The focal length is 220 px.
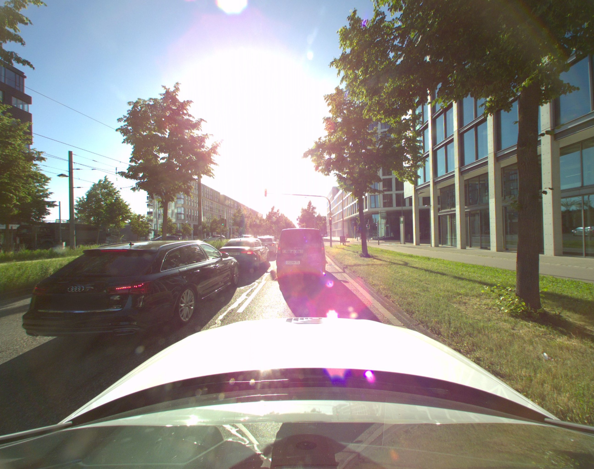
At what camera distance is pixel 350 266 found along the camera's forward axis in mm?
9612

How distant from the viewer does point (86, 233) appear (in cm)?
3448

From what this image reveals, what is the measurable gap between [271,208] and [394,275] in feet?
210

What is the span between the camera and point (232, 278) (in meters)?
6.49

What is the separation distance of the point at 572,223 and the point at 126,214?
36686mm

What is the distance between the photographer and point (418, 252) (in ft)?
62.1

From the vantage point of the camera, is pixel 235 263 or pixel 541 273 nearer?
pixel 235 263

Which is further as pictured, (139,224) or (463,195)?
(139,224)

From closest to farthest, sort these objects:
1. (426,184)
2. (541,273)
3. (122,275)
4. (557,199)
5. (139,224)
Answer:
(122,275) → (541,273) → (557,199) → (426,184) → (139,224)

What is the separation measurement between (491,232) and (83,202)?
5009 cm

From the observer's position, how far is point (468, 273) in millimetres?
7714

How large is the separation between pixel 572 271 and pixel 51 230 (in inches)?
1914

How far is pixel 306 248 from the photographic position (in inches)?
300

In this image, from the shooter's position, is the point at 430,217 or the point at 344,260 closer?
the point at 344,260

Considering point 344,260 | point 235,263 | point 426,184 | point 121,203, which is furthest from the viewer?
point 426,184

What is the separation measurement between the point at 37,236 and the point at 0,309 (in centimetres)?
3405

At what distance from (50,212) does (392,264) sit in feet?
124

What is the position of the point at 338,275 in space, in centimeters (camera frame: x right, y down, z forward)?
(139, 158, 834)

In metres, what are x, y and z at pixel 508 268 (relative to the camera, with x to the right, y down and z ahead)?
(8.94, 1.49, 9.56)

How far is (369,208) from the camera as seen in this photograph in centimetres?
4908

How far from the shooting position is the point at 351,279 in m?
7.64

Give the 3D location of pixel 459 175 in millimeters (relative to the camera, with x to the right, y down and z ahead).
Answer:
(14559, -5244, 20493)

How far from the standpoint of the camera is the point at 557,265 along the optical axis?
9.68 metres
